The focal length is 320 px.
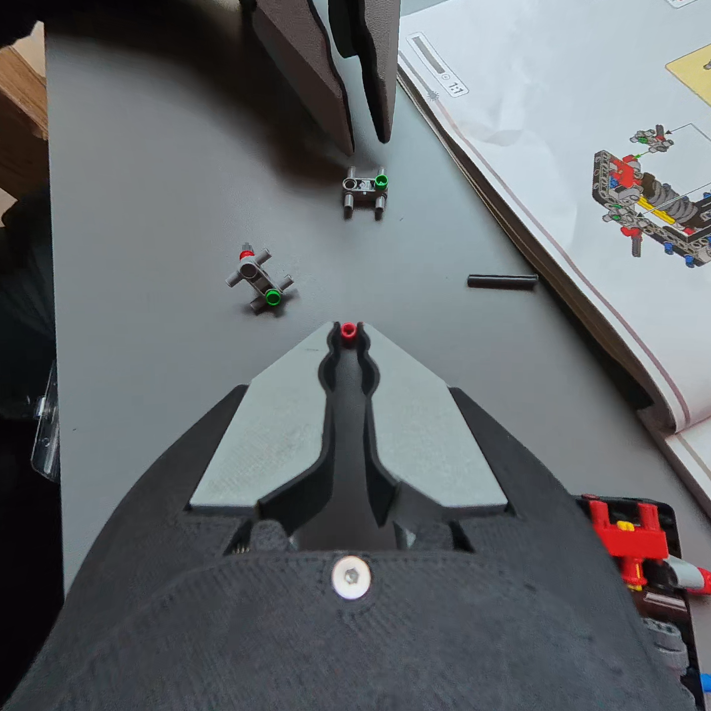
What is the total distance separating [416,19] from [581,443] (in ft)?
0.842

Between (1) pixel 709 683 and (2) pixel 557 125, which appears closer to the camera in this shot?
(1) pixel 709 683

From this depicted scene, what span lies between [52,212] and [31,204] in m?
0.197

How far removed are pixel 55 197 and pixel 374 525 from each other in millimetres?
240

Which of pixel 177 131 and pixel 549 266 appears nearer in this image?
pixel 549 266

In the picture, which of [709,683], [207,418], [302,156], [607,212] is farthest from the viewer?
[302,156]

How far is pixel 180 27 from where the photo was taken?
0.204 m

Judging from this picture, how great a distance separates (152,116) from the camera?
18.8 centimetres

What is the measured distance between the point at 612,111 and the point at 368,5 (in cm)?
13.9

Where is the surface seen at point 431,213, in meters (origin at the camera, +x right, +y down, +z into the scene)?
(0.039, -0.073, 0.169)

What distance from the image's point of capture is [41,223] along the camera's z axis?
0.962ft

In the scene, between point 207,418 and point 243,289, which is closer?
point 207,418

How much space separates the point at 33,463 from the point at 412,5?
352 millimetres

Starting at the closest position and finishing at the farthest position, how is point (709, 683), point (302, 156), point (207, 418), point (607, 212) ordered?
point (207, 418), point (709, 683), point (607, 212), point (302, 156)

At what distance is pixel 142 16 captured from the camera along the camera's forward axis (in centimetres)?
20.7

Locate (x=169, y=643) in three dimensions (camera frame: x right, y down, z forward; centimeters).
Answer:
(-2.5, 3.8, 4.2)

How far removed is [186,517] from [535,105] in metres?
0.242

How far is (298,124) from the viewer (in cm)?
18.4

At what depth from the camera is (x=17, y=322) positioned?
0.885ft

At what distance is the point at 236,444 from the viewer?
0.250 ft

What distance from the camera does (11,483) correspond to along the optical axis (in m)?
0.182

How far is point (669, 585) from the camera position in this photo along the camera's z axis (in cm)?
10.6

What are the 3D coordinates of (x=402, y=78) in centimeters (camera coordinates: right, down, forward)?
(2.8, -16.3, 19.1)
